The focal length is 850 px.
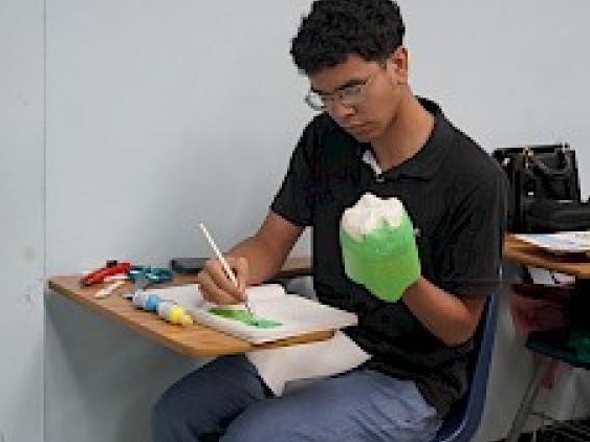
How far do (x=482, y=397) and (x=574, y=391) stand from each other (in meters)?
1.26

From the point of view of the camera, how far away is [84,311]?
71.1 inches

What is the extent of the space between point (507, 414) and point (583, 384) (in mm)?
367

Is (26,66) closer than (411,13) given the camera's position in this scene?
Yes

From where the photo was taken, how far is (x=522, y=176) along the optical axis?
7.50ft

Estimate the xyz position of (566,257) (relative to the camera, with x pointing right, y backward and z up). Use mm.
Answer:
(653, -2012, -87)

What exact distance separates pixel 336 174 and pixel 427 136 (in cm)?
21

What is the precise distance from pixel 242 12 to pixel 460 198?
68 centimetres

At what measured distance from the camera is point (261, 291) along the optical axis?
5.20 ft

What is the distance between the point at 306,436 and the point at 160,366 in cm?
60

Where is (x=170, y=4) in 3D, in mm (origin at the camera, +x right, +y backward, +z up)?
(-260, -1771, 451)

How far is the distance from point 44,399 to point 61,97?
2.06 ft

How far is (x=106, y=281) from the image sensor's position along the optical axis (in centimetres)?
168

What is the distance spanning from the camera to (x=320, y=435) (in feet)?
4.67

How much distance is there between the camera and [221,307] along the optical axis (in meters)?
1.44

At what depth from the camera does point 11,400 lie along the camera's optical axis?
1741mm

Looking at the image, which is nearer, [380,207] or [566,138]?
[380,207]

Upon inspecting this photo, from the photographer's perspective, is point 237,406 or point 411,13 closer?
point 237,406

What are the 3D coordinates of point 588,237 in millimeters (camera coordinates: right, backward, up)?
(723, -2060, -40)

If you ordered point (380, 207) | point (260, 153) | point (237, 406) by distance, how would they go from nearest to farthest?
1. point (380, 207)
2. point (237, 406)
3. point (260, 153)

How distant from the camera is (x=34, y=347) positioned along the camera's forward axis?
1746 millimetres

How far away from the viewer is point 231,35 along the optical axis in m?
1.86

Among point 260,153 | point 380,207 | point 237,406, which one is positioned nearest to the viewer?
point 380,207
